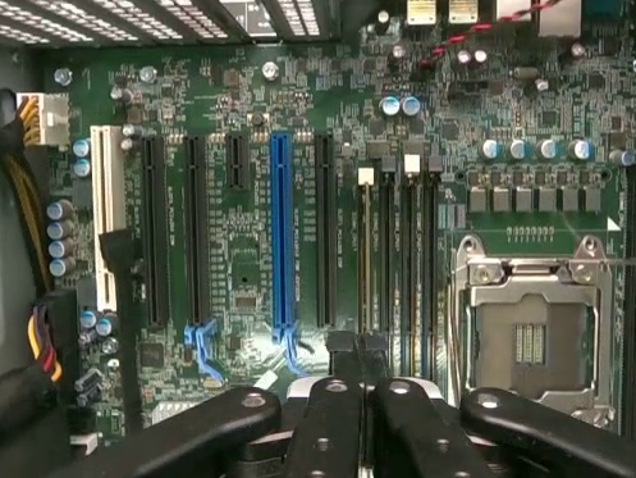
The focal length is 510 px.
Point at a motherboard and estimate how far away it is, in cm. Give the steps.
Pixel: (306, 191)
Edge pixels: (53, 242), (625, 207)
Span in pixels = sqrt((625 - 53)^2 + (242 - 207)^2) = 573 px
True span ≈ 27.2 cm
Depth = focal length * true span / span in pixels = 510 * 27.2 / 573 = 24.2 cm
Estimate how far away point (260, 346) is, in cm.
24.6
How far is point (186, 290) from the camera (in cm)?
24.6
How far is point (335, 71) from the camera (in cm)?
23.7
